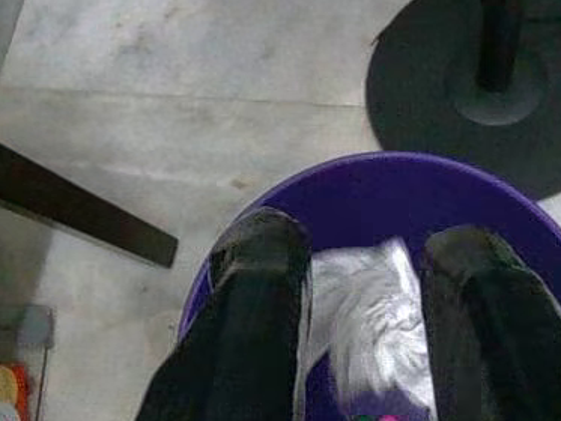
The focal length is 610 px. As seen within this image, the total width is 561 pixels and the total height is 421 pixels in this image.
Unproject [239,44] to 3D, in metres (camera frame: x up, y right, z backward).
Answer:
(0.215, -0.052, -0.792)

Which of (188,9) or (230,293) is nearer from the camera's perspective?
(230,293)

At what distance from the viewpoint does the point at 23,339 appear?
2.489ft

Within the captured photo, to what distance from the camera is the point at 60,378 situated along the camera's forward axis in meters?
0.747

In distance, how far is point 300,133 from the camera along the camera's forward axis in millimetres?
743

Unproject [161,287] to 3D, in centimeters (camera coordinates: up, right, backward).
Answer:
(-9.3, -14.2, -73.9)

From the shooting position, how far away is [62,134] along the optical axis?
82.7cm

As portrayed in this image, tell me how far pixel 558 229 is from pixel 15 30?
0.803 m

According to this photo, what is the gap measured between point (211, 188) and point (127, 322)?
19.0cm

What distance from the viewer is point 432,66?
2.295 ft

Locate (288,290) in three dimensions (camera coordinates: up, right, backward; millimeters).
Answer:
(-10, 1, -78)

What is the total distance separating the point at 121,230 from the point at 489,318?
59.0 cm

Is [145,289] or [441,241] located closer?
[441,241]

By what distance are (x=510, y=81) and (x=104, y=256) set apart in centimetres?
52.5

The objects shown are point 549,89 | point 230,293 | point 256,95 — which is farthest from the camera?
point 256,95

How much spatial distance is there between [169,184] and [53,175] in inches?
10.08

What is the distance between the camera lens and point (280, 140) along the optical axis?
74.8 centimetres

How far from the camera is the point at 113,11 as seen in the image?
853mm

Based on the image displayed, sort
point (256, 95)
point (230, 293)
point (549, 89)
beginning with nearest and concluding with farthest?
point (230, 293) → point (549, 89) → point (256, 95)

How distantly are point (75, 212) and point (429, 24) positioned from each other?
0.450 m

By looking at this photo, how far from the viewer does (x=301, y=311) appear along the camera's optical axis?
0.263ft

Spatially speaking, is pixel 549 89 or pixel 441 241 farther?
pixel 549 89

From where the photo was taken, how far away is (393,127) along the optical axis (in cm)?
69.9
